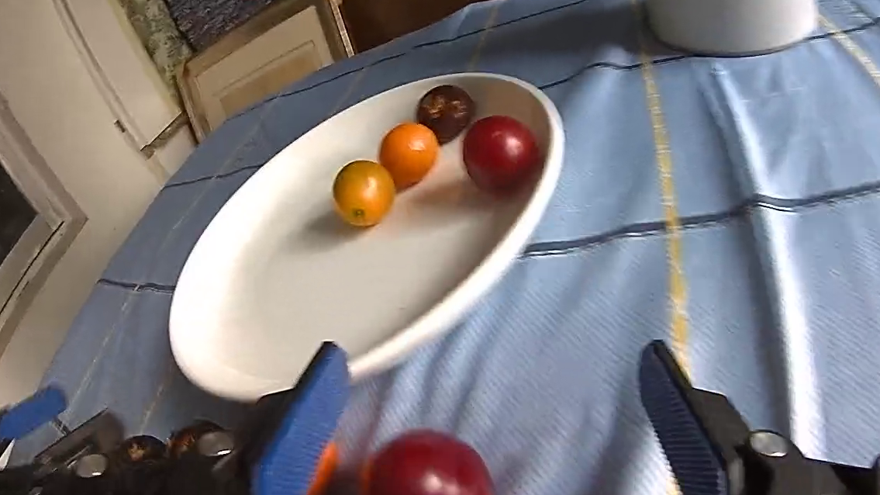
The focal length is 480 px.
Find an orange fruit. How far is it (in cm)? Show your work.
Location: (408, 148)
Edges: (394, 127), (425, 175)
Span in pixels = √((425 - 394)² + (175 - 127)²) = 57 px
Real span ≈ 3.5 cm
Distance from the camera = focal length · real span / span in pixels = 480 · 3.5 / 57 = 29.5 cm
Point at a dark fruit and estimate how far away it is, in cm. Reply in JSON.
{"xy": [425, 484], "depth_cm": 12.3}
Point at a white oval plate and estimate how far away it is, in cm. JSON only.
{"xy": [279, 278], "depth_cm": 27.9}
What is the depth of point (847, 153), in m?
0.190
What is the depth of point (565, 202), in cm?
24.1
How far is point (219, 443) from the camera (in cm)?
6.8
